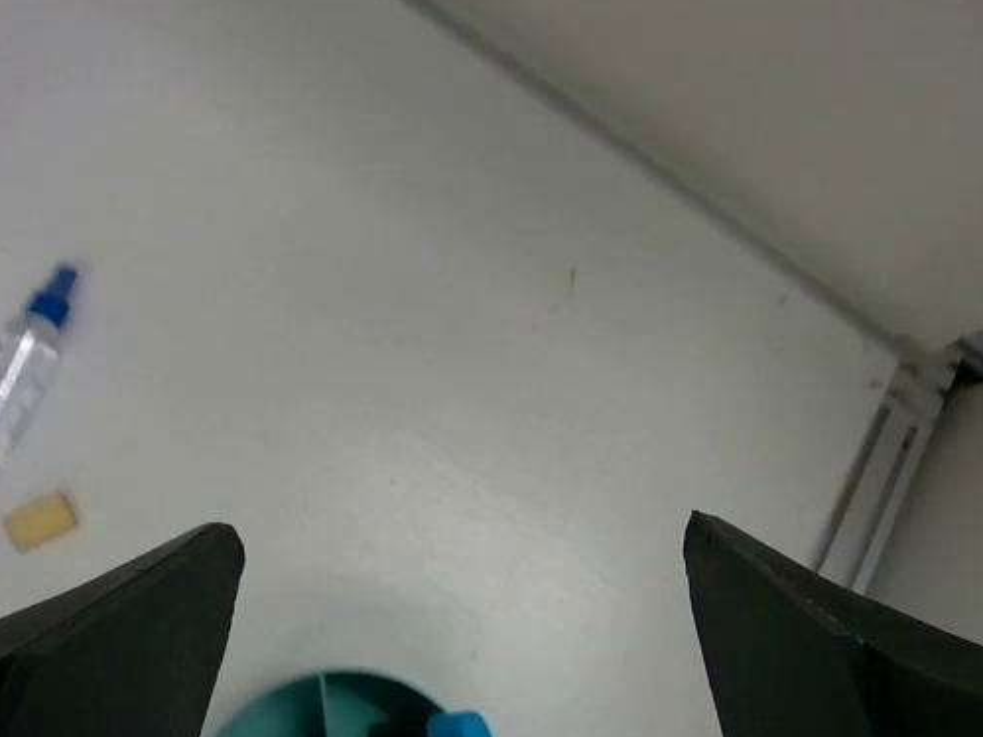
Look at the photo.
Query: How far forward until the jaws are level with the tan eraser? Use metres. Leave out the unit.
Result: 0.174
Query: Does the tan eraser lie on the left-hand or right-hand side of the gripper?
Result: left
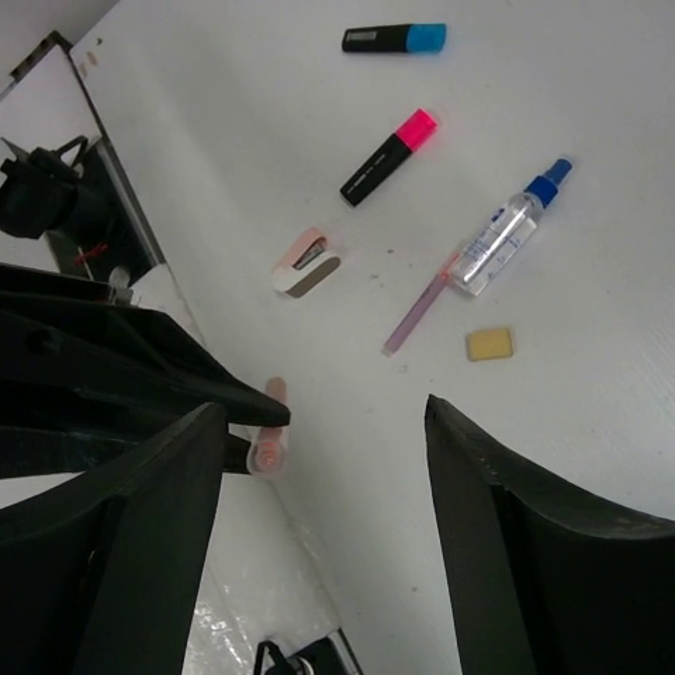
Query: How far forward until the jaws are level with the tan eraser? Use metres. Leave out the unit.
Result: 0.203
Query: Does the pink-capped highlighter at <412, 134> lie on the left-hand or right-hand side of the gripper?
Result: right
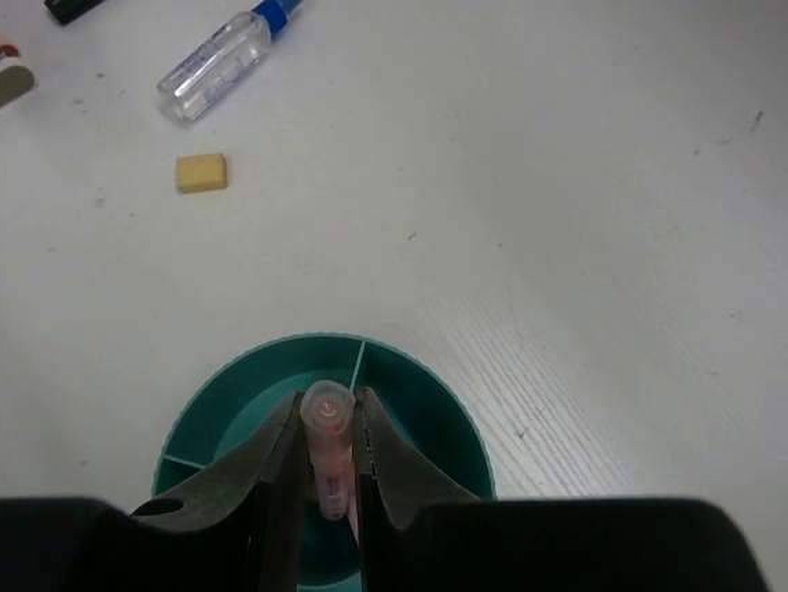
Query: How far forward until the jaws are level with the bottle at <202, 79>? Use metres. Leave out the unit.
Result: 0.296
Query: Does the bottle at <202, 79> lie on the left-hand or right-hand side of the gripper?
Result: left
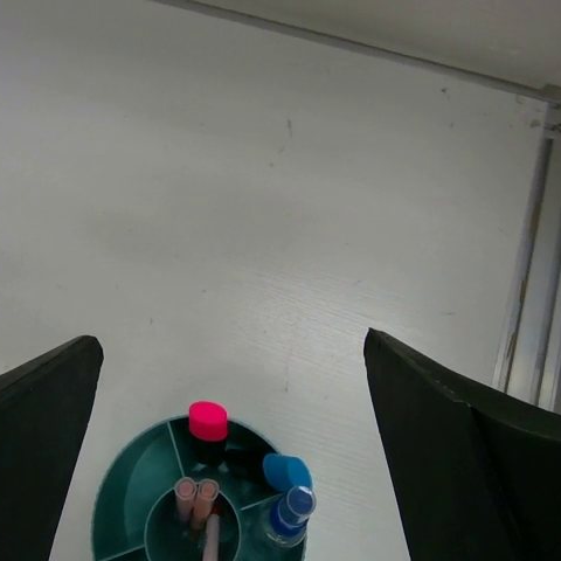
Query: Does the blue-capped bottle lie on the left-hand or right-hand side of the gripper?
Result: right
